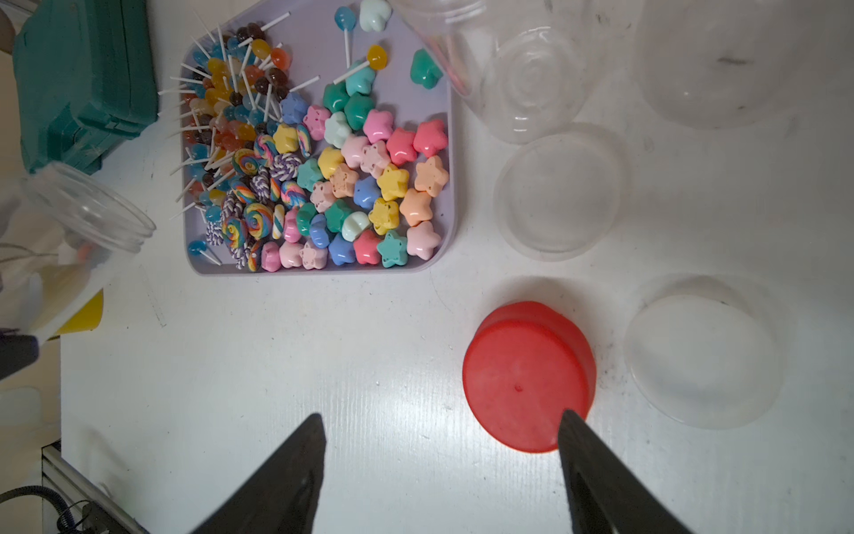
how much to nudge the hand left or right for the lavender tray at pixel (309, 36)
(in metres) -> 0.107 m left.
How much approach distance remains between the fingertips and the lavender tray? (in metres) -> 0.239 m.
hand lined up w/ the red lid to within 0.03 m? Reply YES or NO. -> NO.
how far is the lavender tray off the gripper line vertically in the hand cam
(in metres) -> 0.133 m up.
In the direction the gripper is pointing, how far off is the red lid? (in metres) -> 0.051 m.
